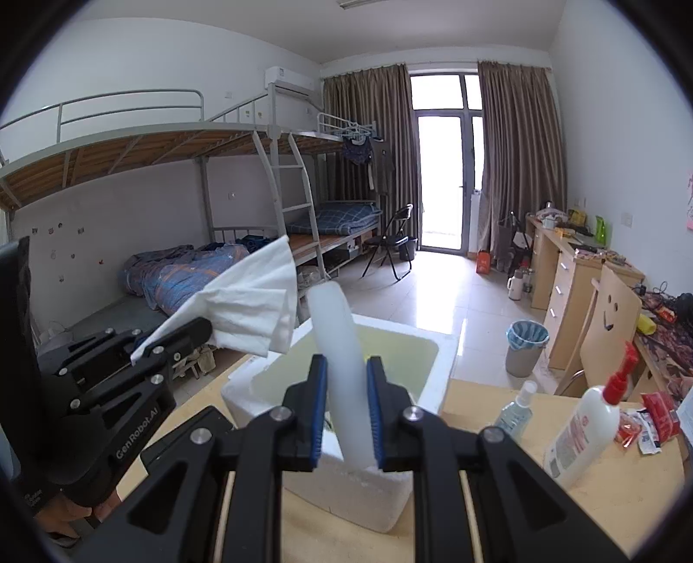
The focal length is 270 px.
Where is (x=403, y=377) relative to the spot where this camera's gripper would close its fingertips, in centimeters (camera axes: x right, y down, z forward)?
(6.2, 5.7, 15.4)

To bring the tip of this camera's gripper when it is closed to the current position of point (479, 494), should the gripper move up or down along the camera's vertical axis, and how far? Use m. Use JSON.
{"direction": "down", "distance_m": 0.022}

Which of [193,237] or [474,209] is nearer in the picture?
[193,237]

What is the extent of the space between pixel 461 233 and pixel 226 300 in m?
3.562

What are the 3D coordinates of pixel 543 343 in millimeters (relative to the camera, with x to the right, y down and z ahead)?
(1047, 260, 1110)

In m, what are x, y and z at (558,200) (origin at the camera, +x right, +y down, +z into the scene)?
(2.477, -1.106, 2.222)

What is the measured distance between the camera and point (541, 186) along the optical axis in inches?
91.06

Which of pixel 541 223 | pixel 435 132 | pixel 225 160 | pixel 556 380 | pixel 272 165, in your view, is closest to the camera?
pixel 556 380

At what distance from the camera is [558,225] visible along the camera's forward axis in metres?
1.715

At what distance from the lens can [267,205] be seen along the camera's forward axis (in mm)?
2845

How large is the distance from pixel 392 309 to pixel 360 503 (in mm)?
1982

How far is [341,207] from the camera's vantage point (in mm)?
3291

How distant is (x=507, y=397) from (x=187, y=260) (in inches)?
72.68

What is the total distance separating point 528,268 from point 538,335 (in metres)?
1.112

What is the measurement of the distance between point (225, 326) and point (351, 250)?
2.902 metres

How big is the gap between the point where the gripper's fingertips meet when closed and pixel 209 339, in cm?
10.1

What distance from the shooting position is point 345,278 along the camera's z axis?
276.7cm

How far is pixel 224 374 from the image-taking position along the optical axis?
0.443m

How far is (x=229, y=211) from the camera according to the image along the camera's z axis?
2.401m

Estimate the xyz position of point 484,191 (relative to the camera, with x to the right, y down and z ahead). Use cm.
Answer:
(166.9, -125.7, 274.0)

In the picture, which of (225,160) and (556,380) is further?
(225,160)

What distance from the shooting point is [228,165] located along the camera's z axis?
225.4 centimetres

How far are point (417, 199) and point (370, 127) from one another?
3.719 ft

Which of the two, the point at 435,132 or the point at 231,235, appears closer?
the point at 231,235

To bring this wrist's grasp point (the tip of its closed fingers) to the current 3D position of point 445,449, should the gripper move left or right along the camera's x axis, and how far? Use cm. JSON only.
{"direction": "right", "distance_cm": 2.6}

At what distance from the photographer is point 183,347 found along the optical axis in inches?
5.30

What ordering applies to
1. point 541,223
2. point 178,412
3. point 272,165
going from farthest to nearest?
point 541,223 → point 272,165 → point 178,412
